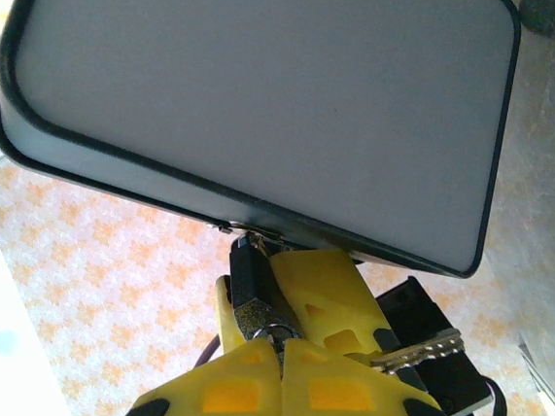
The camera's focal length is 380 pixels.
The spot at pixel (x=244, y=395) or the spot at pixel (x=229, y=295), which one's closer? spot at pixel (x=244, y=395)
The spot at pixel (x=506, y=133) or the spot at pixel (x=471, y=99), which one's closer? spot at pixel (x=471, y=99)
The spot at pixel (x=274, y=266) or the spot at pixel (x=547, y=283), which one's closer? spot at pixel (x=274, y=266)
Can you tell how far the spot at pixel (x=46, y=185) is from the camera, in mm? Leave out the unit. 835
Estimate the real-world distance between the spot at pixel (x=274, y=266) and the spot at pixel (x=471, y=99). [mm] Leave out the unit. 96
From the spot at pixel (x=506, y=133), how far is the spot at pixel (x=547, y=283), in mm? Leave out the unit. 143
